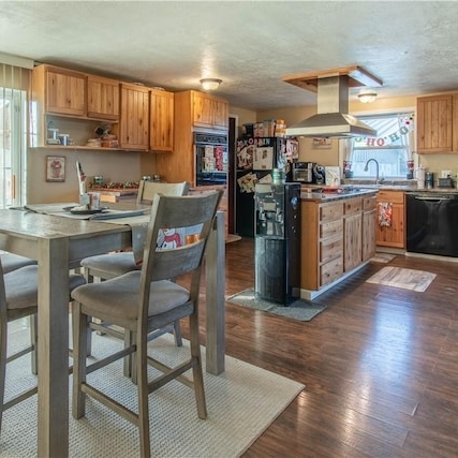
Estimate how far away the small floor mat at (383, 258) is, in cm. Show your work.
Opposite edges: (370, 260), (396, 254)
Physical size ≈ 36.0 cm
Size in the image = √((396 - 370)² + (260 - 254)²) = 27 px
Focal length ≈ 430 px
Distance = focal length · physical size / size in the image = 430 · 36.0 / 27 = 573.3 cm
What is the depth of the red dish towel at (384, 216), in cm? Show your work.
Opposite edges: (384, 202), (384, 227)
Physical size ≈ 34.8 cm
Size in the image = 227 - 202 = 25 px
Distance = focal length · physical size / size in the image = 430 · 34.8 / 25 = 598.6 cm
